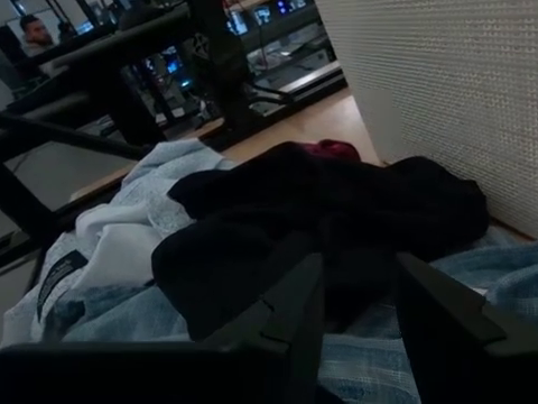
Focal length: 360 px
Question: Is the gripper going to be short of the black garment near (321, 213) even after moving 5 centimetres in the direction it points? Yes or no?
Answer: Yes.

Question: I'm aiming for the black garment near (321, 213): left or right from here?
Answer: left

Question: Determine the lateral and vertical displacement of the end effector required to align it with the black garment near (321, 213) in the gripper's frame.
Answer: 1.2 centimetres left / 2.3 centimetres down.

